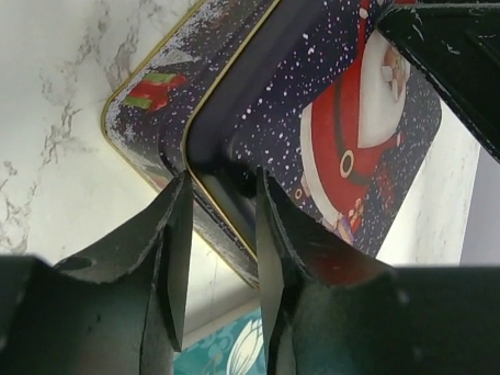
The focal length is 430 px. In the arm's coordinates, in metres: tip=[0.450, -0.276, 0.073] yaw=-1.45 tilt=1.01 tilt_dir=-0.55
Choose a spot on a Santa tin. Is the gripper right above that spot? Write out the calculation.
Santa tin: pixel (277, 77)
Where the gripper would land: (222, 182)
Offset right in the picture ≈ 0.018 m
Offset up in the picture ≈ 0.036 m
Picture right, in the arm's axes = (cos(yaw), sin(yaw)) = (cos(-1.45), sin(-1.45)) = (0.121, -0.993)
Picture up, in the arm's axes = (-sin(yaw), cos(yaw)) = (0.993, 0.121)
Move = offset right · picture right + offset up · picture up = 0.018 · (0.121, -0.993) + 0.036 · (0.993, 0.121) = (0.038, -0.014) m
Target = tip + move = (0.450, -0.276) + (0.038, -0.014) = (0.488, -0.290) m
Length of the move = √(0.038² + (-0.014)²) = 0.040 m
Lined up (within 0.02 m)? 0.040 ≥ 0.02, so no
